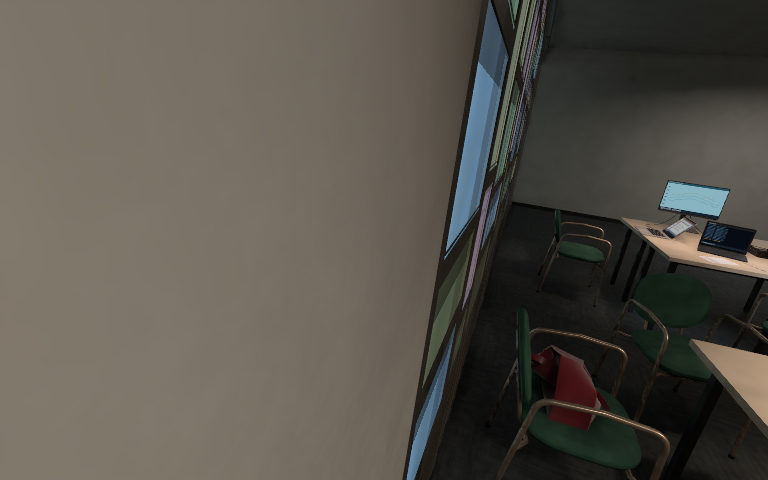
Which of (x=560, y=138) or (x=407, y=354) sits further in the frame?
(x=560, y=138)

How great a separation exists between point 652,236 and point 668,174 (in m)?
4.470

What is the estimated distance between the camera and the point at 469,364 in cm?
249.2

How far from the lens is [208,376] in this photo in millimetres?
204

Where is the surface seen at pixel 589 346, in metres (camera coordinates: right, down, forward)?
(1.593, 0.826, 2.866)

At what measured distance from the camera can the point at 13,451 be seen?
0.401ft

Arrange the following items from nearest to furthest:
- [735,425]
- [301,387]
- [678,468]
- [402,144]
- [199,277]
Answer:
[199,277]
[301,387]
[402,144]
[678,468]
[735,425]

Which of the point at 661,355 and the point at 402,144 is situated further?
the point at 661,355

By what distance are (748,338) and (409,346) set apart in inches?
161.89

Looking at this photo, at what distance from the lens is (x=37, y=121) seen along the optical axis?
11.0 cm

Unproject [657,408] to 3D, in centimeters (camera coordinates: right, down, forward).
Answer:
(168.4, 103.8, 227.7)

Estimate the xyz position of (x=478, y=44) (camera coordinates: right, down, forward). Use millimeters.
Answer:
(190, -394, 744)

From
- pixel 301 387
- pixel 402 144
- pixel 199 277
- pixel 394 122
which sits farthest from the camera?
pixel 402 144

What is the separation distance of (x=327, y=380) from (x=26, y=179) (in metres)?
0.307

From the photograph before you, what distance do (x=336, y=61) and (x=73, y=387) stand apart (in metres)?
0.231

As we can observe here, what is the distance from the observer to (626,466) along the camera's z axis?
51.67 inches

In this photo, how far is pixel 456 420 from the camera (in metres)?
2.013

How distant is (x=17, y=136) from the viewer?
0.348 feet

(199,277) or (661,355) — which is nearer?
(199,277)

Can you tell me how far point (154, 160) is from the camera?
0.482 ft

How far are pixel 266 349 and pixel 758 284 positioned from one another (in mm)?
5168

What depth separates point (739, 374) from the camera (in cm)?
140.6

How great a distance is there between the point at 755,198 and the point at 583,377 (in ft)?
24.743
